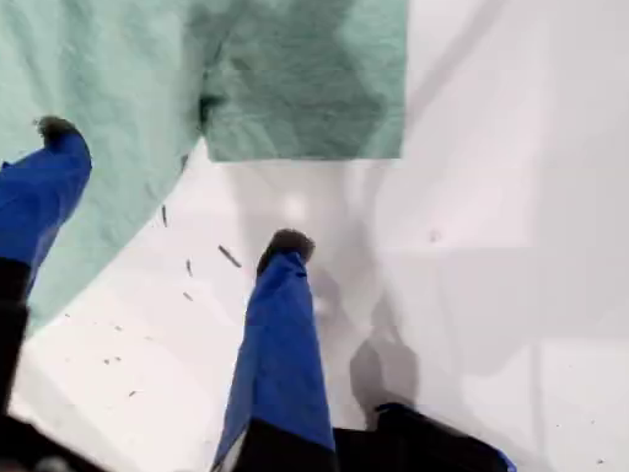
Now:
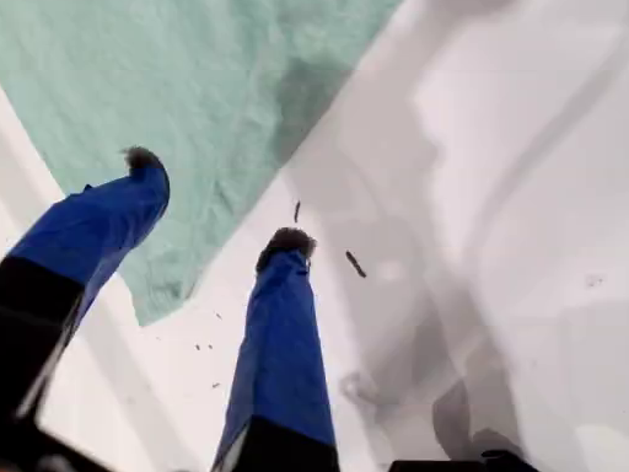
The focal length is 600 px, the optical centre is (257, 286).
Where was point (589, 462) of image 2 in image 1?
[464, 399]
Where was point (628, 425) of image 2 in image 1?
[488, 359]
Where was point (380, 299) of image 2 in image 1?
hidden
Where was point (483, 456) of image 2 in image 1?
[378, 410]
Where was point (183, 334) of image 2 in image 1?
[88, 352]
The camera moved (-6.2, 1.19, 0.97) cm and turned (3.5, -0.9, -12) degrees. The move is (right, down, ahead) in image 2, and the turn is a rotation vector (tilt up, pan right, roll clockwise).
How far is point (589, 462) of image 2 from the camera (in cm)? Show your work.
Match in image 1: (464, 399)
Lens distortion: small
With the camera's turn undone = (464, 399) rotated by (-3.5, 0.9, 12) degrees = (445, 481)
Disparity in x = 445 - 589 = -144 px
Pixels from centre = 445 - 257 = 188 px
Depth = (focal length * move right - pixels from centre * move ahead) / disparity = (600 * (-6.2) - 188 * 0.97) / (-144) = (-3720 - 182.36) / (-144) = -3902.36 / (-144) = 27.1 cm
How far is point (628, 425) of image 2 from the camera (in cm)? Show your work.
Match in image 1: (488, 359)
Lens distortion: small
With the camera's turn undone = (488, 359) rotated by (-3.5, 0.9, 12) degrees = (477, 445)
Disparity in x = 477 - 628 = -151 px
Pixels from centre = 477 - 257 = 220 px
Depth = (focal length * move right - pixels from centre * move ahead) / disparity = (600 * (-6.2) - 220 * 0.97) / (-151) = (-3720 - 213.4) / (-151) = -3933.4 / (-151) = 26.0 cm
